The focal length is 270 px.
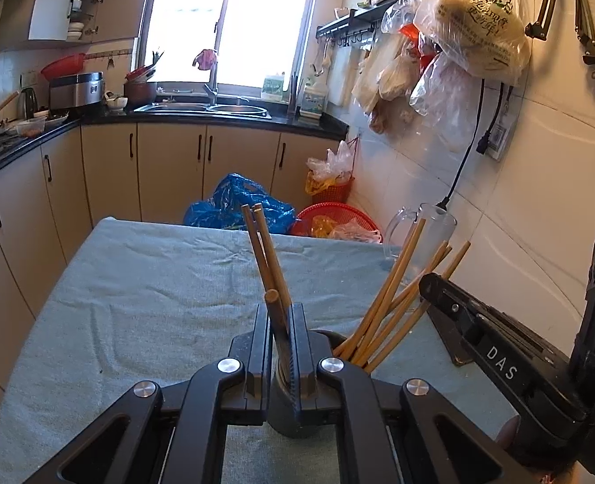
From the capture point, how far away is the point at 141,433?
0.045 meters

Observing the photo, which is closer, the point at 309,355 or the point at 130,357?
the point at 309,355

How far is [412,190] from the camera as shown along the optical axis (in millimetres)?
825

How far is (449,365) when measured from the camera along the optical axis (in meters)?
0.354

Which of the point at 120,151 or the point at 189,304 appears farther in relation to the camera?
the point at 120,151

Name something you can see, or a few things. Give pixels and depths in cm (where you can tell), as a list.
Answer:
- glass mug [433, 235]
- grey utensil holder [284, 417]: 21.6 cm
- blue bag [234, 206]: 84.8 cm

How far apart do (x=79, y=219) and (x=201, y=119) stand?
0.900 metres

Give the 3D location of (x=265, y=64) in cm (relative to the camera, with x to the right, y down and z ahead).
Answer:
(-20.5, -122.3, 159.8)

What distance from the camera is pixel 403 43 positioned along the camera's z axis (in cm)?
66.4

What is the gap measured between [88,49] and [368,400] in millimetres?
2223

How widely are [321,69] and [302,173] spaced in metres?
0.720

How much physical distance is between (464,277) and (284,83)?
1640mm

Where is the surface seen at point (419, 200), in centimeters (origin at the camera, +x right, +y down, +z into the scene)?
(38.3, -12.7, 79.1)

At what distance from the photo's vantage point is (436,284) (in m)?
0.174

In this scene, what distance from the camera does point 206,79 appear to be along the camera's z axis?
5.131 ft

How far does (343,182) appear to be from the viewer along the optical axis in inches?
48.17

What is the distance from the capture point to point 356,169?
1226mm

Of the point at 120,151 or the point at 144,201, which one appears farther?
the point at 144,201
